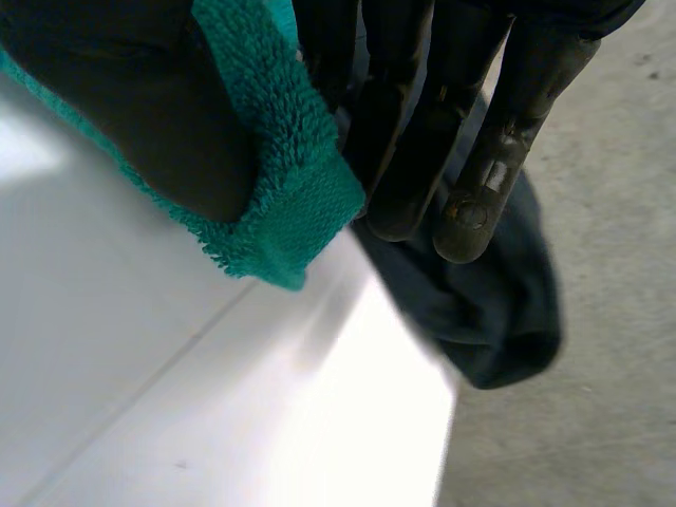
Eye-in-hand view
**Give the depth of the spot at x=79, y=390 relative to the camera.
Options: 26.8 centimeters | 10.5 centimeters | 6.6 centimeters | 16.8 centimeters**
10.5 centimeters

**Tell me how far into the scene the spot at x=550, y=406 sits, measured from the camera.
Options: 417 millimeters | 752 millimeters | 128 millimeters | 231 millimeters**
752 millimeters

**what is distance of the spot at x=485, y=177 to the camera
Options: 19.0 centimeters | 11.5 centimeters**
11.5 centimeters

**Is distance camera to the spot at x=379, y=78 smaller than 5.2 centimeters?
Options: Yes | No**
No

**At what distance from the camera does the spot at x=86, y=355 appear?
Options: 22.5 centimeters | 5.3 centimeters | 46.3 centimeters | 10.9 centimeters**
10.9 centimeters

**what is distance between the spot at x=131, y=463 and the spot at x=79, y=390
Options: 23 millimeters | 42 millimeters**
23 millimeters

